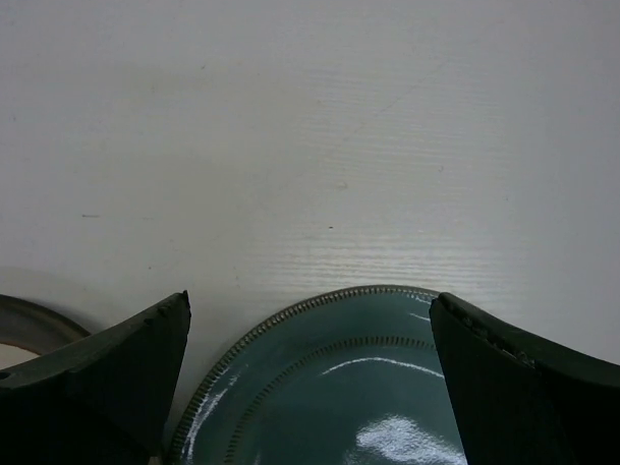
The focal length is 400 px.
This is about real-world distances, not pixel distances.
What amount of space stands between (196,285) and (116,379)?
0.133 meters

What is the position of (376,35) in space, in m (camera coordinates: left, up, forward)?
(-0.041, 0.124, 0.251)

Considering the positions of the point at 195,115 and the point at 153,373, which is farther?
the point at 195,115

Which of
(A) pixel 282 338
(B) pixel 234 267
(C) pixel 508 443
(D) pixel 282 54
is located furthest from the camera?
(D) pixel 282 54

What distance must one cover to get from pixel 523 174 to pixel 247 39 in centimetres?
18.8

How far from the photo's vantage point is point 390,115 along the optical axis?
0.792 ft

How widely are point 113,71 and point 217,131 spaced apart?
77 millimetres

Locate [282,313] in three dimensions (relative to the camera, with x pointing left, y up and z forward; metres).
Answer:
(0.015, -0.042, 0.206)

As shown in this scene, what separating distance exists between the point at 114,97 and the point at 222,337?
6.29 inches

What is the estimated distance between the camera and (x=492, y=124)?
9.50 inches

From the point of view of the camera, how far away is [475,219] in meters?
0.231

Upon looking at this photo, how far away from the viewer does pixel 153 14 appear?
0.254 metres

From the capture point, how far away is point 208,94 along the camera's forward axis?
244mm

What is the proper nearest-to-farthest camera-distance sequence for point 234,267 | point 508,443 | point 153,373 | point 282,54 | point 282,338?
point 508,443
point 153,373
point 282,338
point 234,267
point 282,54

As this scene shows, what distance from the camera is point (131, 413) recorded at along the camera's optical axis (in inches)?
3.92

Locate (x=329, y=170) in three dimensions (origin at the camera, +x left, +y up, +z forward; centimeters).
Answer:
(-1.1, 3.6, 23.5)

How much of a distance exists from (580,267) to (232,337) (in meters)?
0.203

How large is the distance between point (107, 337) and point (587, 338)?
0.792 ft

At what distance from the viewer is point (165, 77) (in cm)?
24.6

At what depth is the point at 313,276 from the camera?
0.737ft

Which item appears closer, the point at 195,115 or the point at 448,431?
the point at 448,431

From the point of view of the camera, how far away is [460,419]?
119 millimetres

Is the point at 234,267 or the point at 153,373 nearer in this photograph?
the point at 153,373
